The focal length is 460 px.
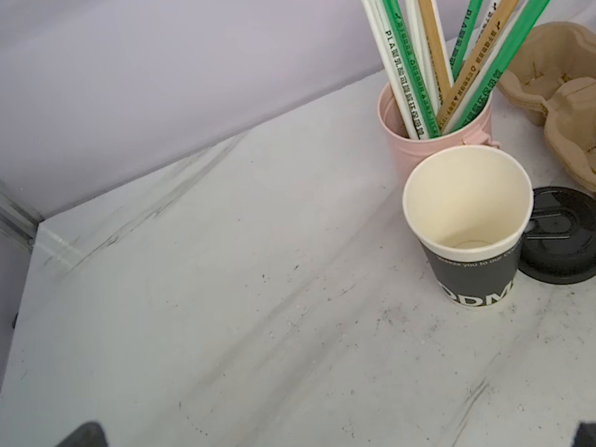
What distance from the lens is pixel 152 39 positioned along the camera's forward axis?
549 mm

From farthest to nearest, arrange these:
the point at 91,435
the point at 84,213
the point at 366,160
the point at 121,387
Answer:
the point at 84,213, the point at 366,160, the point at 121,387, the point at 91,435

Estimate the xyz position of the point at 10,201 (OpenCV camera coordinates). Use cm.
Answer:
(-38.4, -3.1, 66.9)

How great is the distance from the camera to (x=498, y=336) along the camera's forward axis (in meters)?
0.358

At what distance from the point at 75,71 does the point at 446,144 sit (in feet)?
1.478

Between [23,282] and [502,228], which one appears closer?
[502,228]

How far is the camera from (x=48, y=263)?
615mm

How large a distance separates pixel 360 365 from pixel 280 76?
373 millimetres

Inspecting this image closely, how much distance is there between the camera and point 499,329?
1.181 ft

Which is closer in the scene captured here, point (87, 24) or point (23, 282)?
point (87, 24)

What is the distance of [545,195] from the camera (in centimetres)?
39.1

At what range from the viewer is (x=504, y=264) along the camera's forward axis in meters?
0.308

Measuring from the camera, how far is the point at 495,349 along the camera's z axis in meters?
0.354

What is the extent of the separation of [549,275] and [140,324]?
396mm

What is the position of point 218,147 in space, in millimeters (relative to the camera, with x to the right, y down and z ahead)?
(-102, -96, 621)

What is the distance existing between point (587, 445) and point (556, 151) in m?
0.338

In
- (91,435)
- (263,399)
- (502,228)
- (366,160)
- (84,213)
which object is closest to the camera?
(91,435)

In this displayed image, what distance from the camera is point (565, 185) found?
402 millimetres

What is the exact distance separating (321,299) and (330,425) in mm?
104

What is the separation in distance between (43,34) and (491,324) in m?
0.540

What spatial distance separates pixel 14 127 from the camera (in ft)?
1.986

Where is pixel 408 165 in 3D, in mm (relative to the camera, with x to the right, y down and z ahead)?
(94, -46, 376)

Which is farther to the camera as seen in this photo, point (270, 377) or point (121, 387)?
point (121, 387)
